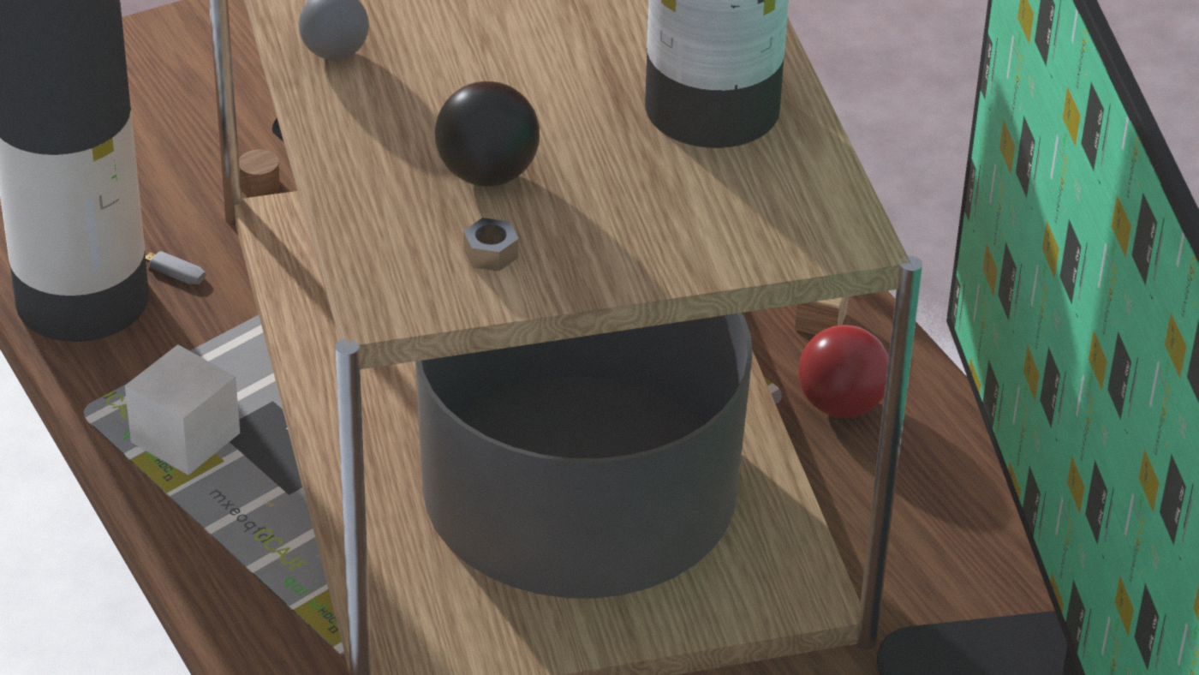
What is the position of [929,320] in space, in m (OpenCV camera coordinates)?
(0.325, -0.016, 3.026)

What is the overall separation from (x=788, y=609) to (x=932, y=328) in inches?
48.31

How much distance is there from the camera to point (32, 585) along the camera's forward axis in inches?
107.54

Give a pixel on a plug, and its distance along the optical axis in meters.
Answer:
(175, 267), 2.054 meters

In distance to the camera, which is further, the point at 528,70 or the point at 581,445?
the point at 581,445

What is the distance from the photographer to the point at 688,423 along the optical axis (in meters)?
1.934

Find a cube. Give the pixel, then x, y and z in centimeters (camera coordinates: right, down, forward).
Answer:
[182, 409], at (-25.6, 4.4, 189.1)

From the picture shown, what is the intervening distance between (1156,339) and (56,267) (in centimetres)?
77.9

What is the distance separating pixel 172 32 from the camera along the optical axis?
2.266 meters

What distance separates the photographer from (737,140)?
5.578 feet

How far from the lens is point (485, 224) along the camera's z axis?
1.626 m

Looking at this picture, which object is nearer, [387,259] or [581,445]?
[387,259]

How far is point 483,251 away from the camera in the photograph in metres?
1.611

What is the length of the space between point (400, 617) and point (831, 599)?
256 millimetres

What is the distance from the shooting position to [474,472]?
5.851 feet

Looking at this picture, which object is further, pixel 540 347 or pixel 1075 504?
pixel 540 347

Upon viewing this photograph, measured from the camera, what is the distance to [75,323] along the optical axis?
199.9 centimetres

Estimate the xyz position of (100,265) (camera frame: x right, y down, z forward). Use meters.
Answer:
(-0.320, -0.046, 1.974)

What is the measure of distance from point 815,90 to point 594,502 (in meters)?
0.267
